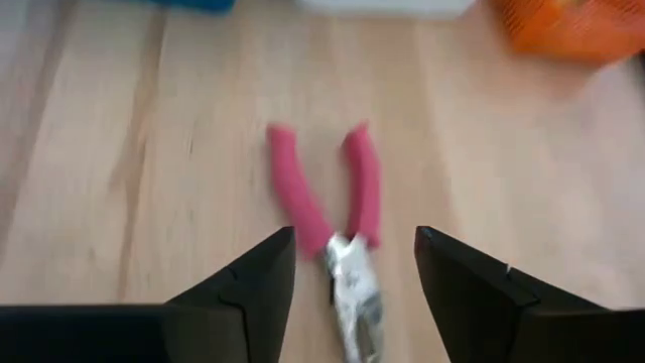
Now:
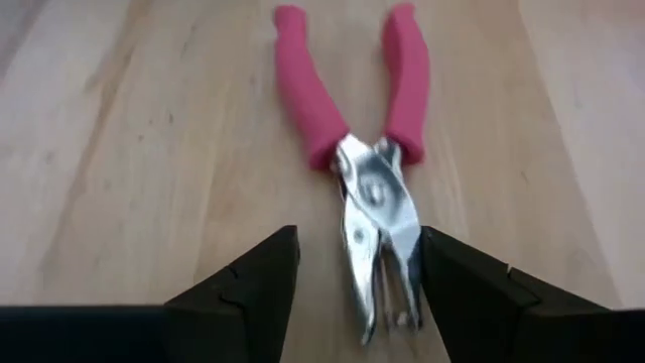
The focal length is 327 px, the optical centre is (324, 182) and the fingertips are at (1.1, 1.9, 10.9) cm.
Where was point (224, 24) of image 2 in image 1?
[221, 127]
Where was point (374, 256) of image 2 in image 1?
[355, 318]
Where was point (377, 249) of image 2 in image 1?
[356, 313]
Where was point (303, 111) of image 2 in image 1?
[297, 216]
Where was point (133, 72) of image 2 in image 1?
[150, 167]
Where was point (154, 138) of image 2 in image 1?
[181, 232]
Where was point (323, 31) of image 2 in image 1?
[301, 136]
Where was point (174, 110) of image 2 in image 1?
[193, 206]
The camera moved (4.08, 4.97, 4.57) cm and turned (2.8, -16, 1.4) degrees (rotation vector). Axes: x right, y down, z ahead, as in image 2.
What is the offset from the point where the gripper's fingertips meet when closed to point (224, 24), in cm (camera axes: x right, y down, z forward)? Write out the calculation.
In image 1: (221, 127)
Lens distortion: small
With the camera's turn undone = (221, 127) rotated by (-2.8, 16, -1.4) degrees = (315, 147)
Shift in y = 147 - 24 = 123 px
Pixels from centre = 147 - 182 = -35 px
Depth = (focal length × move down - pixels from centre × move ahead) / shift = (327 × 4.97 - (-35) × 4.57) / 123 = (1625.19 - (-159.95)) / 123 = 1785.14 / 123 = 14.5 cm
Right of the camera = (x - centre x) × depth / focal length = (224 - 324) × 14.5 / 327 = -4.4 cm
Down from the camera = (y - centre y) × depth / focal length = (24 - 182) × 14.5 / 327 = -7.0 cm
Offset = (right, down, depth) - fingertips = (-4.4, -7.0, 14.5) - (1.1, 1.9, 10.9) = (-5.5, -8.9, 3.6) cm
Would the fingertips close on that exact spot? no
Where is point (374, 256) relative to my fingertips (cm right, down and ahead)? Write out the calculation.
In image 1: (355, 318)
Lens distortion: small
With the camera's turn undone = (355, 318) rotated by (-2.8, 16, -1.4) degrees = (458, 346)
Shift in y = 346 - 256 = 90 px
Pixels from centre = 346 - 182 = 164 px
Depth = (focal length × move down - pixels from centre × move ahead) / shift = (327 × 4.97 - 164 × 4.57) / 90 = (1625.19 - 749.48) / 90 = 875.71 / 90 = 9.7 cm
Right of the camera = (x - centre x) × depth / focal length = (374 - 324) × 9.7 / 327 = 1.5 cm
Down from the camera = (y - centre y) × depth / focal length = (256 - 182) × 9.7 / 327 = 2.2 cm
Offset = (right, down, depth) - fingertips = (1.5, 2.2, 9.7) - (1.1, 1.9, 10.9) = (0.4, 0.3, -1.2) cm
Would the fingertips close on that exact spot? yes
